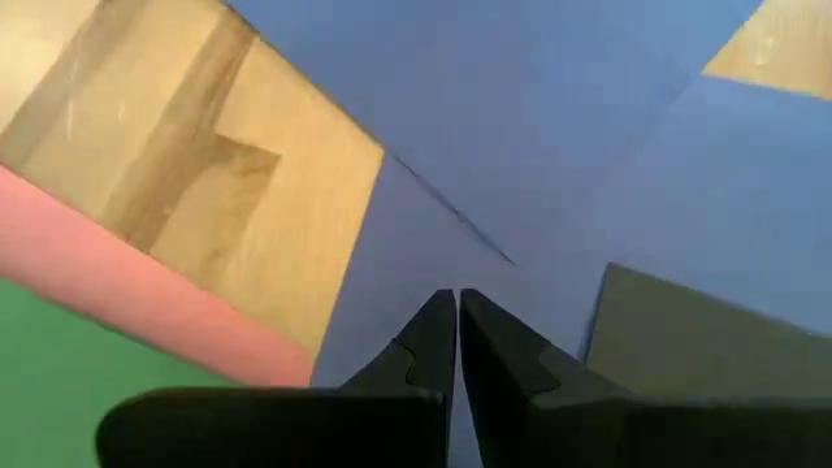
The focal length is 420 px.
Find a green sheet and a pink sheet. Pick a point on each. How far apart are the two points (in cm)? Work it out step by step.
Green sheet: at (76, 368), depth ~ 11.0 cm
Pink sheet: at (65, 258), depth ~ 11.9 cm
Offset in the image plane ~ 3.1 cm
Depth offset = 11.9 - 11.0 = 0.9 cm
Total distance = sqrt(offset in the image plane**2 + depth offset**2) = sqrt(3.1**2 + 0.9**2) = 3.2 cm
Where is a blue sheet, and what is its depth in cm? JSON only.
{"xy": [510, 91], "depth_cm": 13.3}
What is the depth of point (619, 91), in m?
0.134
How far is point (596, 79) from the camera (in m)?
0.135
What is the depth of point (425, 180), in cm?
12.6
